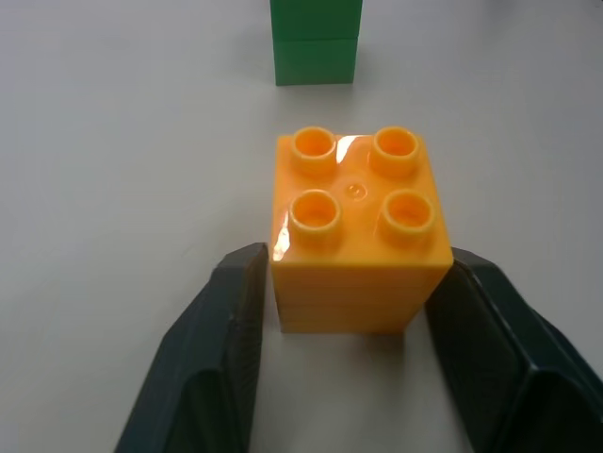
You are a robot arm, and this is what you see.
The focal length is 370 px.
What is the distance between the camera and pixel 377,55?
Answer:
~15.0 centimetres
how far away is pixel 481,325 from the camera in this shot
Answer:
~7.1 centimetres
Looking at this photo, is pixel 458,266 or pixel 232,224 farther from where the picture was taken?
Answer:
pixel 232,224
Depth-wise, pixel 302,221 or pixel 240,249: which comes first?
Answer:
pixel 302,221
